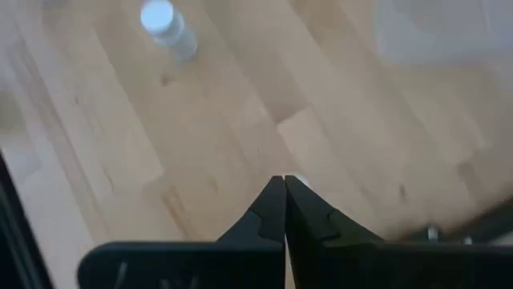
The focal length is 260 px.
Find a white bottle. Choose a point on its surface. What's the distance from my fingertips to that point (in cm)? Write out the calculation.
Where the fingertips would meet: at (281, 188), depth ≈ 10.9 cm
White bottle: at (163, 21), depth ≈ 25.1 cm
Ahead = object depth − fingertip depth = 25.1 − 10.9 = 14.2 cm
Right of the fingertips ≈ -10.1 cm
Down from the fingertips ≈ -13.8 cm
Straight-line distance = √(ahead² + right² + down²) = √(14.2² + (-10.1)² + (-13.8)²) = 22.2 cm
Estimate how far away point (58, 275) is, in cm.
29.7
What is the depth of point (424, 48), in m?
0.290
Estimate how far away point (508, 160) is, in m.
0.275
